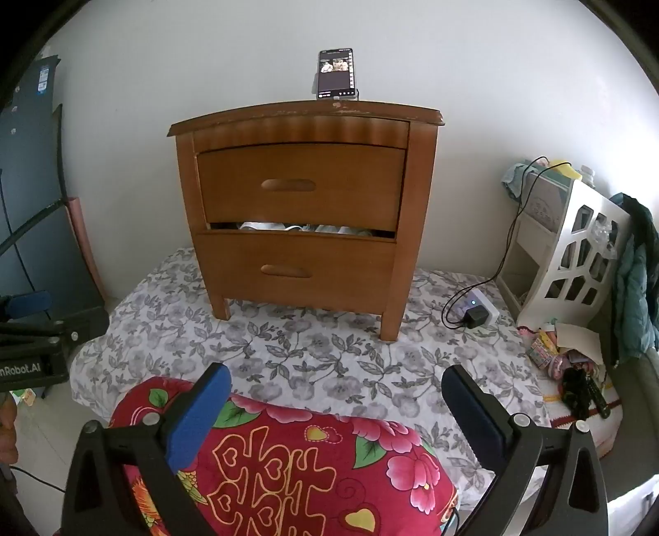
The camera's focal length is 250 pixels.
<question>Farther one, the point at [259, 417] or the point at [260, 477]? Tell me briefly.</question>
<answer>The point at [259, 417] is deeper.</answer>
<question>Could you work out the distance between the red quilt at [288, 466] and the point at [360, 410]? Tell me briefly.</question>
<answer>It's about 27.3 centimetres.</answer>
